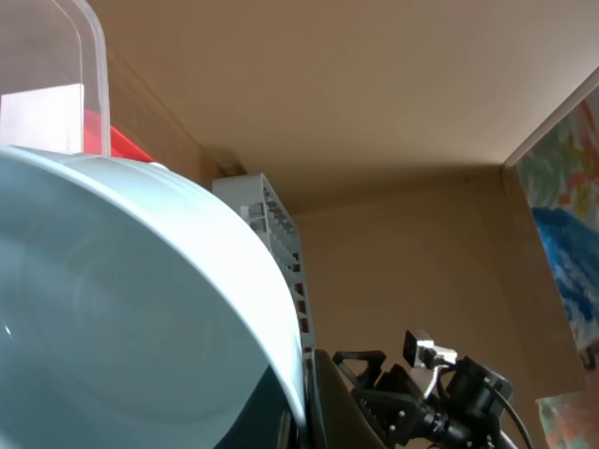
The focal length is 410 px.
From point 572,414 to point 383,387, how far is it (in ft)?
10.047

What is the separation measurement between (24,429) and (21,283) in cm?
4.1

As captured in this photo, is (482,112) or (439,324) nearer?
(482,112)

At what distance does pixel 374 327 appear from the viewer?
3.786 feet

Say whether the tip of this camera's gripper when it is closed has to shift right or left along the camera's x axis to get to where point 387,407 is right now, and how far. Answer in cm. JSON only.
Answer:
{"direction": "right", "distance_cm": 10.5}

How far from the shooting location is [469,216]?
1.182 m

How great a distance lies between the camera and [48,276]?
120 mm

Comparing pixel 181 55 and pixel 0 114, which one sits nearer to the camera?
pixel 0 114

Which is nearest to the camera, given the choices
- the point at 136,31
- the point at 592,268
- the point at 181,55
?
the point at 136,31

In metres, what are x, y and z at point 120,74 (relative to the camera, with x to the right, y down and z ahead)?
(-0.226, -0.190, 0.513)

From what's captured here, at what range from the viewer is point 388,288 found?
117.4 centimetres

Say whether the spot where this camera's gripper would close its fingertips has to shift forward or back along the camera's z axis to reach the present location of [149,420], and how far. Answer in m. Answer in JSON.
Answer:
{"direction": "forward", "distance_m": 0.039}

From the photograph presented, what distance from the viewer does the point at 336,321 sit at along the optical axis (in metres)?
1.178

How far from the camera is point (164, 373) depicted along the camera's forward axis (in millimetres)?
135

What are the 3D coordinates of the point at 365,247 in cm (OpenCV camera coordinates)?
(19.8, 7.0, 121.8)

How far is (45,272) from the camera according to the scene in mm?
119

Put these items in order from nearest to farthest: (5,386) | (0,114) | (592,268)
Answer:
(5,386), (0,114), (592,268)

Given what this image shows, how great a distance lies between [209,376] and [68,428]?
0.044 m

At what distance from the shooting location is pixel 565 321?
3.464 feet

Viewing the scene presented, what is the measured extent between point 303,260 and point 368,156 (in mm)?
432

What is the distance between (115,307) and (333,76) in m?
0.579

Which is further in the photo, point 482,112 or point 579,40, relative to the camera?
point 482,112

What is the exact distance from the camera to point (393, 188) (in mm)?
1166

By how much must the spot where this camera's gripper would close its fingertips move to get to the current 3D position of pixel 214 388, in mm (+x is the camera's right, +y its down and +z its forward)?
(-28, 19, 37)

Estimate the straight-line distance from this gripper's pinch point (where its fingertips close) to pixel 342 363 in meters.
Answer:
0.515

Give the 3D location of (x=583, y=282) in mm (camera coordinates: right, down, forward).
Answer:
(2059, 421, 2876)

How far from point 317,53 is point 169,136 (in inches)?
10.15
